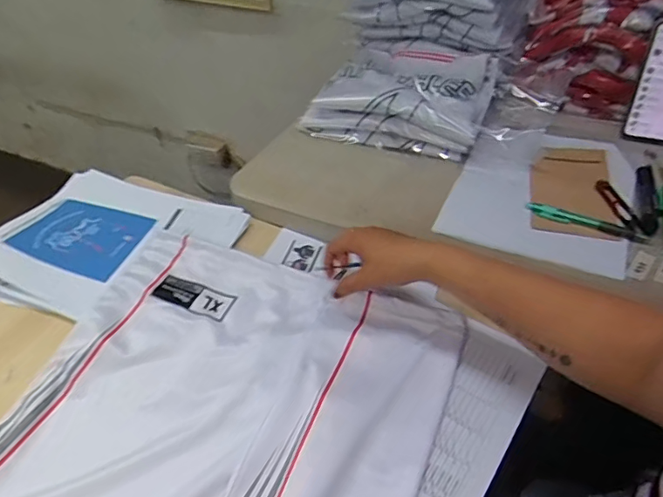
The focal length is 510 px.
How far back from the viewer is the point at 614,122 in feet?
2.610

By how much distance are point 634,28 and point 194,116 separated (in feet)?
3.914

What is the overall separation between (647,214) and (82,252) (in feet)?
2.322

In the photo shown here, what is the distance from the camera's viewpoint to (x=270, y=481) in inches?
17.89

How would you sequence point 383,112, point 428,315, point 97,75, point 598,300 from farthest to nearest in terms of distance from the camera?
point 97,75 > point 383,112 > point 428,315 > point 598,300

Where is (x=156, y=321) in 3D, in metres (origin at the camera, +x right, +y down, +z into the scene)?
(-0.196, 0.082, 0.574)

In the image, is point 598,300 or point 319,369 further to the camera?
point 319,369

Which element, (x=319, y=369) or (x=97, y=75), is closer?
(x=319, y=369)

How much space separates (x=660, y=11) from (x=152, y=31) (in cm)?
124.3

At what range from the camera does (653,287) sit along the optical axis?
1.776ft

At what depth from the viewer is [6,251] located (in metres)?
0.633

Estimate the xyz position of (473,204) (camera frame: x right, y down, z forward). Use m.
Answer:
(0.188, -0.059, 0.680)

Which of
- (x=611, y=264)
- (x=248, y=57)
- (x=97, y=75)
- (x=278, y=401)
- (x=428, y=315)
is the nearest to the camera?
(x=278, y=401)

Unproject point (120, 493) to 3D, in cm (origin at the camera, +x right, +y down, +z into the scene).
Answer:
(-18.8, 21.9, 45.6)

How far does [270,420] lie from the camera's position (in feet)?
1.634

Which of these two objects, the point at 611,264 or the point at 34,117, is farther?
the point at 34,117

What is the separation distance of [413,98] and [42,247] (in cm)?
54.1

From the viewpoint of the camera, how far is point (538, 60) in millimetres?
775

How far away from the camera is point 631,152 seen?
29.51 inches

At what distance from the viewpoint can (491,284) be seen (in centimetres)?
47.3

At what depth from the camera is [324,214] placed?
0.670 m

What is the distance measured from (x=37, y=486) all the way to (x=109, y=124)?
1604 millimetres

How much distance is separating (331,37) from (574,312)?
907 mm
